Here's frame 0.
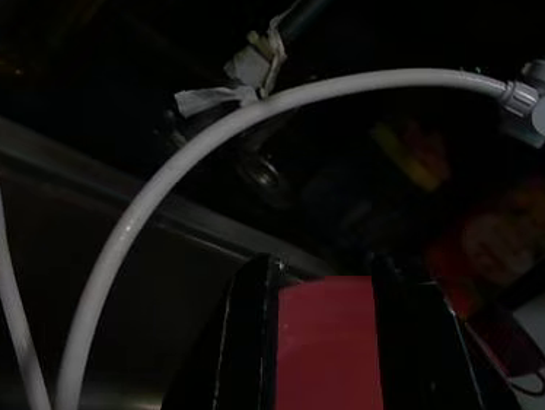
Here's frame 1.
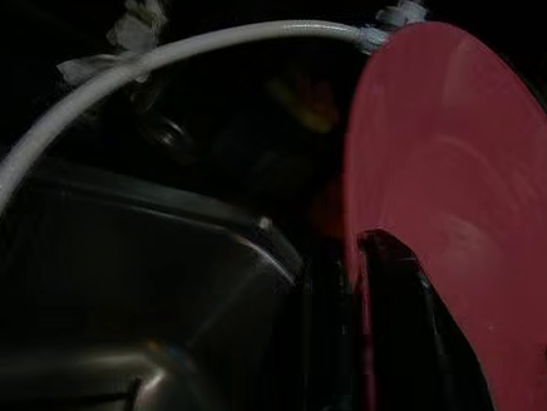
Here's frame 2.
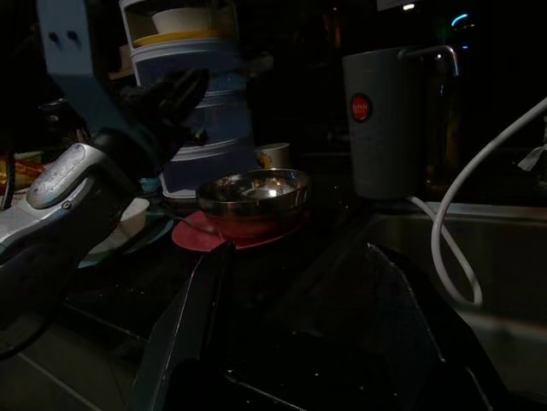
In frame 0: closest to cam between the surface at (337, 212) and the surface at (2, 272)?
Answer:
the surface at (2, 272)
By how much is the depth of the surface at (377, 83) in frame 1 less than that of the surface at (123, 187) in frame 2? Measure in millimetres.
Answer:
137 millimetres
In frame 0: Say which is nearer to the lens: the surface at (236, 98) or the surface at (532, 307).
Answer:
the surface at (236, 98)
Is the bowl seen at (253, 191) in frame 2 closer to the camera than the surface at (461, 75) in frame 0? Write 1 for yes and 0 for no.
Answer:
0
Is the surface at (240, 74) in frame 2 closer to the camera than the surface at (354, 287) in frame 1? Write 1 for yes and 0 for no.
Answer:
0
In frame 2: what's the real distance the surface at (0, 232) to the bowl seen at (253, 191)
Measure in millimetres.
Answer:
roughly 367 millimetres
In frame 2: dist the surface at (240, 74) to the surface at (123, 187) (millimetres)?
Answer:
roughly 587 millimetres
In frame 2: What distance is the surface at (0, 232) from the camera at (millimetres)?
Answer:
roughly 215 millimetres
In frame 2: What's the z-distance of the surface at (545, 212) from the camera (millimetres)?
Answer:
roughly 511 millimetres
